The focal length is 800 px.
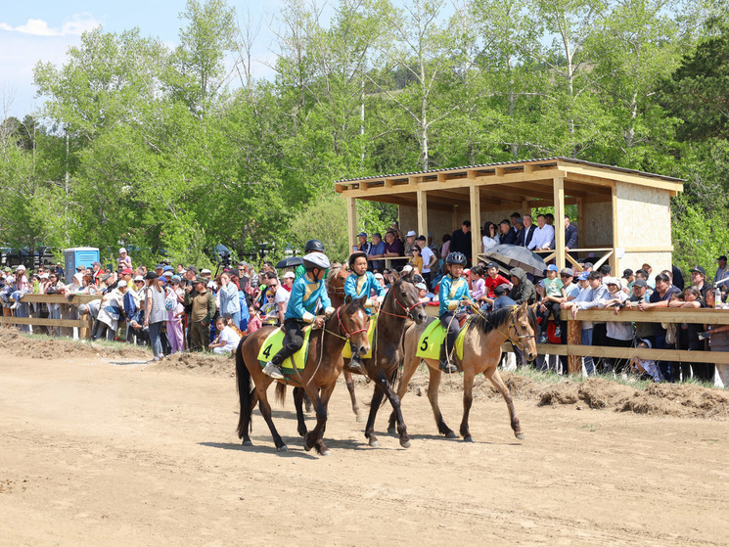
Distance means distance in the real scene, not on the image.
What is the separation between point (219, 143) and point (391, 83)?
9508mm

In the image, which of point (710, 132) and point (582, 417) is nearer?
point (582, 417)

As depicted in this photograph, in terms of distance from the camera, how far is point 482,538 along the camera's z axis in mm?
6235

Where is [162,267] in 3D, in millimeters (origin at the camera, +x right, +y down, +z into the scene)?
(-5496, -160, 21731)

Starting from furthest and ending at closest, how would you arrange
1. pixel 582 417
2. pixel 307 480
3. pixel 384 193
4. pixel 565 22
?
pixel 565 22, pixel 384 193, pixel 582 417, pixel 307 480

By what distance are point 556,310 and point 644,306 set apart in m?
1.59

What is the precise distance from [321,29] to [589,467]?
1292 inches

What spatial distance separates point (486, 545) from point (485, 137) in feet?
103

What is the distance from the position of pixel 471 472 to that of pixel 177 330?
11.5 metres

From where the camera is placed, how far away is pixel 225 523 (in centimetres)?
670

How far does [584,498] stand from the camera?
7.37 meters

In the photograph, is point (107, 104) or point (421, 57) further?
point (107, 104)

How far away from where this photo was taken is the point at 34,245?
5180 cm

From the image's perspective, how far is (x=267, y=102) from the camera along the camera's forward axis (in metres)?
39.0

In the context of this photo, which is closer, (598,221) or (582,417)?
(582,417)

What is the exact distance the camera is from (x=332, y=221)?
29.7 metres

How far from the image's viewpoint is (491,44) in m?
39.4

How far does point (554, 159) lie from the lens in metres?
16.5

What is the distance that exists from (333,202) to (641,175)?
1467 centimetres

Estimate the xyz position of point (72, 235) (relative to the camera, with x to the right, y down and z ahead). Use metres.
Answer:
(-17.28, -2.26, 47.24)

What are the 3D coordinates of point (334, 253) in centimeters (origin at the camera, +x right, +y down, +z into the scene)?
(-109, -70, 2866)

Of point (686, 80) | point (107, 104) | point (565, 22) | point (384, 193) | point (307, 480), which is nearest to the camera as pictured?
point (307, 480)

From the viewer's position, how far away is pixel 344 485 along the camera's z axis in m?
7.93
